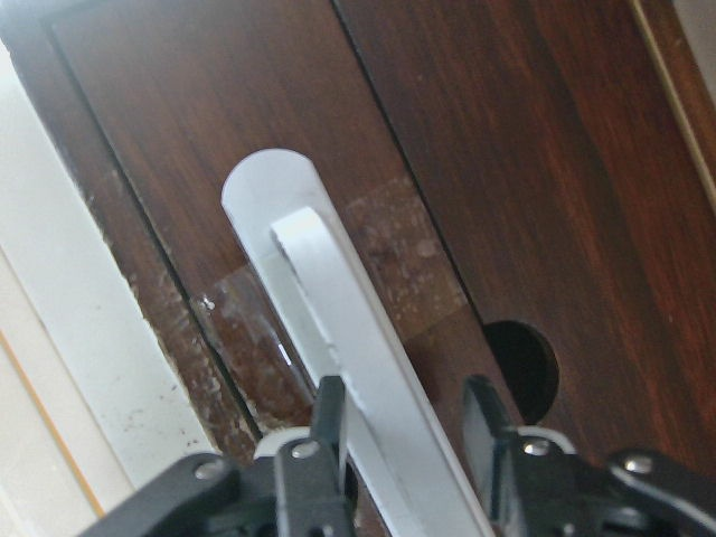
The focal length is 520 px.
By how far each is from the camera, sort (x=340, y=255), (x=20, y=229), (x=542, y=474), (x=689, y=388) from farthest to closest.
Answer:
(x=689, y=388), (x=20, y=229), (x=340, y=255), (x=542, y=474)

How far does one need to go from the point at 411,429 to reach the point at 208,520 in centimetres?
5.4

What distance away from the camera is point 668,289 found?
0.186 m

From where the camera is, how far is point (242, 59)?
0.158 metres

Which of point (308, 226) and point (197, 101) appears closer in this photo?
point (308, 226)

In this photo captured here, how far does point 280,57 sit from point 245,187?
42 mm

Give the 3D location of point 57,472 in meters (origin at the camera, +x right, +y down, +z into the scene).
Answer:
(-0.094, 0.063, 0.158)

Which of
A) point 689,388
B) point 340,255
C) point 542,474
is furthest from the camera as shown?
point 689,388

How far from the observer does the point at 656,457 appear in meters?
0.102

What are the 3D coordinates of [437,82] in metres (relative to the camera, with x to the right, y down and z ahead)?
(0.023, -0.060, 0.170)

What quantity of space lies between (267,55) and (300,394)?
10.5 centimetres

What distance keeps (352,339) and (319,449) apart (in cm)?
2.9

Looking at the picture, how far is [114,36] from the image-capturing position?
0.151 m

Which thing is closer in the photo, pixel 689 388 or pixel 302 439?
pixel 302 439

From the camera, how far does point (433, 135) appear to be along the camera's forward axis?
0.170 m

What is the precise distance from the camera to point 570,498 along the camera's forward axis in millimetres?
84

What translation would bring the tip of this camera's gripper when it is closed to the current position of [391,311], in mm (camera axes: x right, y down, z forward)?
(-4, -24, 10)

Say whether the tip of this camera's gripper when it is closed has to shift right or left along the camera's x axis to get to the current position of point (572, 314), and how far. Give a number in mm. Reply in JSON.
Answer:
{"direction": "right", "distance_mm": 59}

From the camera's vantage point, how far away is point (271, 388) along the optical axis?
0.161 meters

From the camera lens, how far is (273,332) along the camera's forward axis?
16.1cm

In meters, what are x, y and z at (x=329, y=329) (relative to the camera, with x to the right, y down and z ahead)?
(-0.009, 0.015, 0.128)

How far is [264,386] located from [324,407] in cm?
3.7

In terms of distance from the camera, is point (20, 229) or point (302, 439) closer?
point (302, 439)

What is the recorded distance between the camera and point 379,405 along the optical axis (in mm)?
131

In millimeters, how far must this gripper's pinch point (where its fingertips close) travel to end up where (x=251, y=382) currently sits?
47

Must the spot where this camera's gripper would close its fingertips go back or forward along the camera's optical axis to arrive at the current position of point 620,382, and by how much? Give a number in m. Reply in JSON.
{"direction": "forward", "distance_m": 0.025}
